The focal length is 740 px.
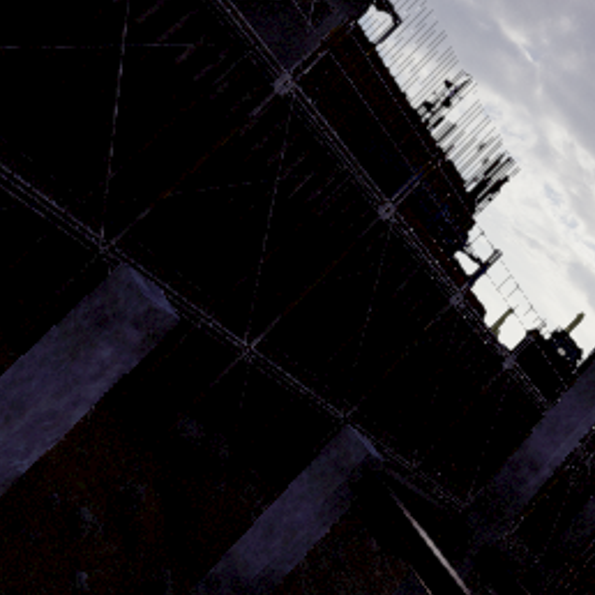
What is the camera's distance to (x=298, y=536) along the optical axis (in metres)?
11.6

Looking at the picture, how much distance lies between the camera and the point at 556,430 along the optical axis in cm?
1506

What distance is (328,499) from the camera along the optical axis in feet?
37.7

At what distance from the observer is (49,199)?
11389 mm

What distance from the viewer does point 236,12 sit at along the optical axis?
10.9 m

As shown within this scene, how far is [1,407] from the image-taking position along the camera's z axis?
8.01 metres

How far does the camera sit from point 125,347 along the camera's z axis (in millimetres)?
8013

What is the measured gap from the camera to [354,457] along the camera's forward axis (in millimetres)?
11497
